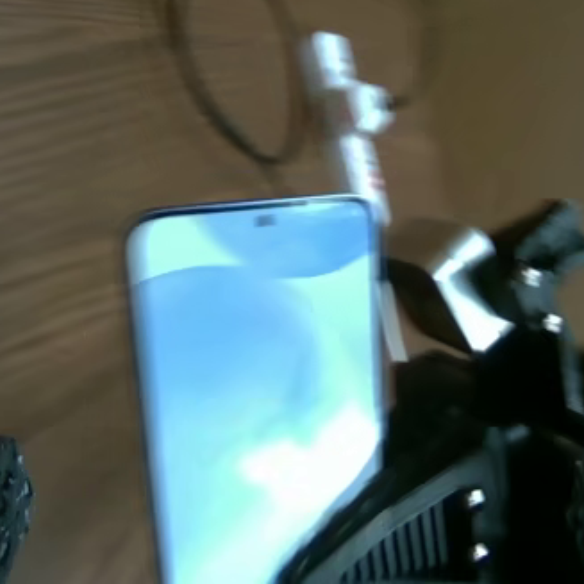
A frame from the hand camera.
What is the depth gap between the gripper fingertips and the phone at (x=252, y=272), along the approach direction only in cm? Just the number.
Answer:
7.6
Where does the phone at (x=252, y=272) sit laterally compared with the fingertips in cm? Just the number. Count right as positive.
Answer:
-1.6
